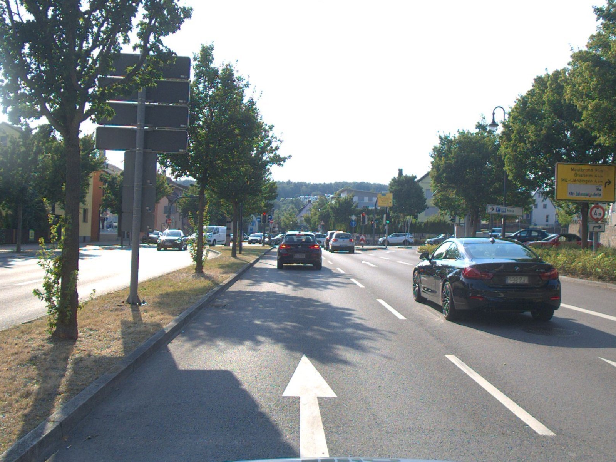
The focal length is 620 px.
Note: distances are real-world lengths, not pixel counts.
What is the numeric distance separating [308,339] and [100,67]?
4315 mm

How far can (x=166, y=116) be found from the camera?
1132 centimetres

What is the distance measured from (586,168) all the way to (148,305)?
61.4 feet

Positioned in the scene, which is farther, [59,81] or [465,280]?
[465,280]

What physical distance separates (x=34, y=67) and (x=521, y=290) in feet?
24.3

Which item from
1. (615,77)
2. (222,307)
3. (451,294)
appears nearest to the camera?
(451,294)

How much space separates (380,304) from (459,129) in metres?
27.8

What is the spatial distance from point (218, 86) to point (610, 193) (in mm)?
15479

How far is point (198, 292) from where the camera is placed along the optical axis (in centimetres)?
1360

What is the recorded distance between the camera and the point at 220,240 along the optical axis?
61.4 m

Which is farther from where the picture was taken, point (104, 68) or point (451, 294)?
point (451, 294)

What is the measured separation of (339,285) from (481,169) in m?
21.1

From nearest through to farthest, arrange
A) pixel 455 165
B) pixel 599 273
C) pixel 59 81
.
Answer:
1. pixel 59 81
2. pixel 599 273
3. pixel 455 165

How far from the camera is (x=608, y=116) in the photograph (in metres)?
16.7

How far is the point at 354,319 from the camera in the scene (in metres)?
10.5

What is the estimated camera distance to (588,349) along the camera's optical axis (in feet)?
26.7

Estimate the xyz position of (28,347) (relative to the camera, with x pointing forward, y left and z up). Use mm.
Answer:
(7192, 3203, -1270)

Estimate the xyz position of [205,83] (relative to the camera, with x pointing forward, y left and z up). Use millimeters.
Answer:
(17589, 2894, 3971)

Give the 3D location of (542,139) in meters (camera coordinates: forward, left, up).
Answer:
(23.75, -9.02, 3.36)

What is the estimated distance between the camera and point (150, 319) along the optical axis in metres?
9.68

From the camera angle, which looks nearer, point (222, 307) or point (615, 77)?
point (222, 307)

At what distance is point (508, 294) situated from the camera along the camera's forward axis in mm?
9554

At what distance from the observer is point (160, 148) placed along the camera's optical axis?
11.4 metres
